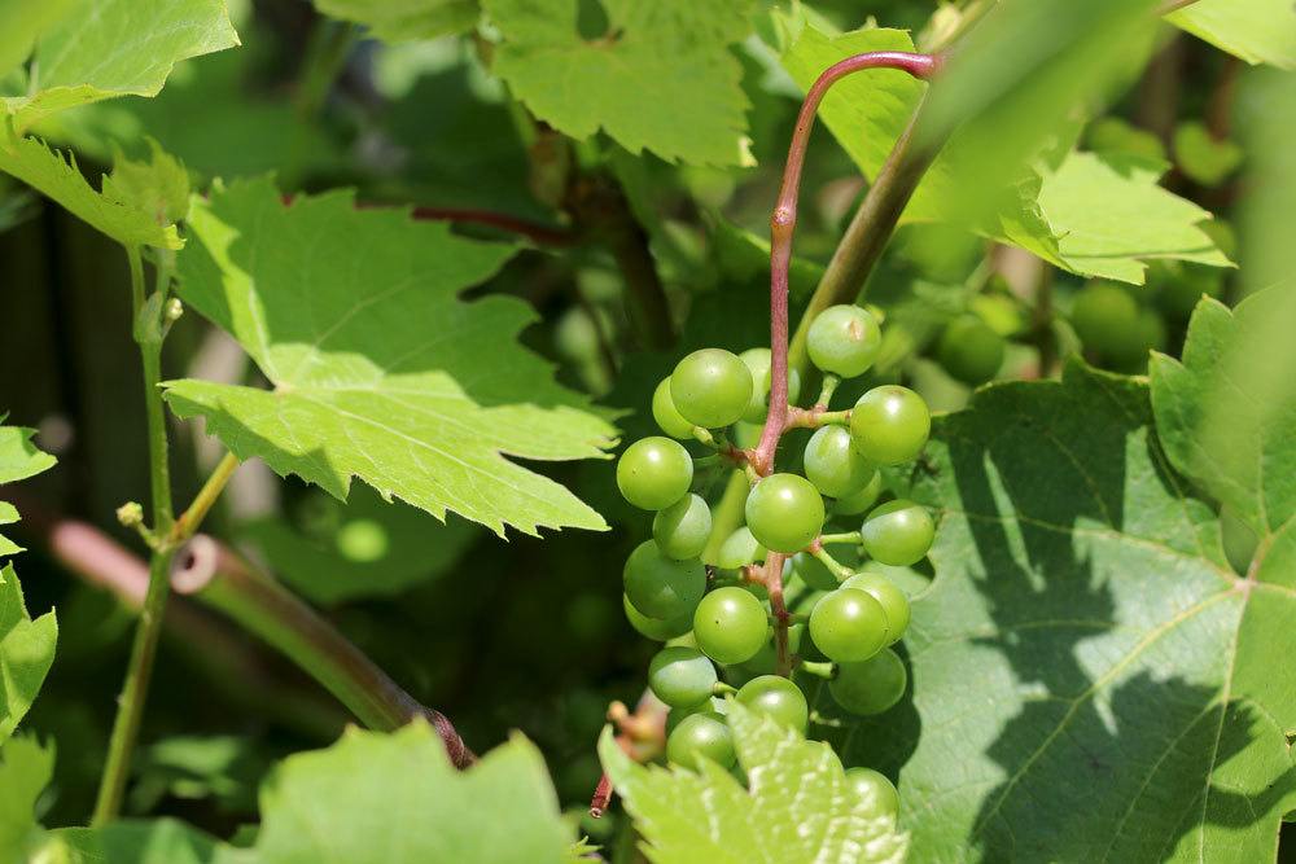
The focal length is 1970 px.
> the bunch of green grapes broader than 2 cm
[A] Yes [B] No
[A]
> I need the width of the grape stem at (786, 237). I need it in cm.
0.4 cm
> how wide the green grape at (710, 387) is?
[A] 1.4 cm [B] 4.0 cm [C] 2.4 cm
[A]
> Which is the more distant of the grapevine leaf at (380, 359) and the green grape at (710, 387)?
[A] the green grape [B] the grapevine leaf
[B]
